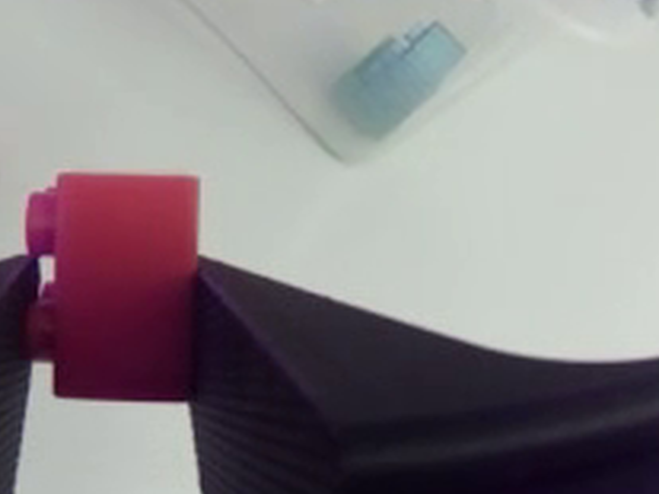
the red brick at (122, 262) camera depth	9.8 cm
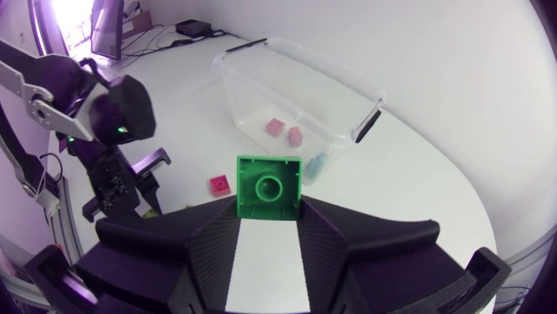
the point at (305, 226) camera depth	8.1 cm
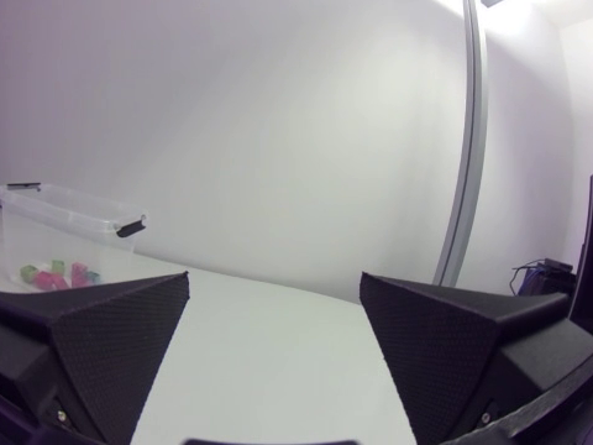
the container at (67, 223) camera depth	30.5 cm
